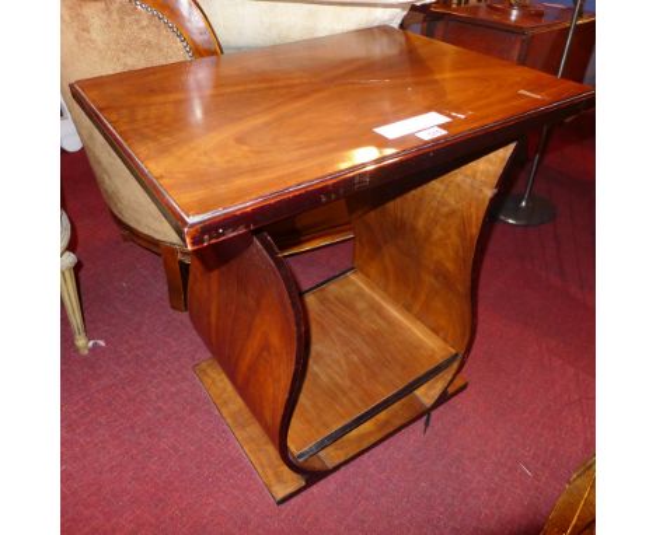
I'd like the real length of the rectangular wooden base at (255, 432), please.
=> around 43.5 centimetres
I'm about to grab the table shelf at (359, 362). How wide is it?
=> I'd put it at 33.2 centimetres.
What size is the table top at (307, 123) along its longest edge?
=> It's 62.5 centimetres long.
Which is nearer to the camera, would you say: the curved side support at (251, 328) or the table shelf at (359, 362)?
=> Looks like the curved side support.
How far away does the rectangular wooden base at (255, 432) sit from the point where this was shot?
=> About 126.8 centimetres from the camera.
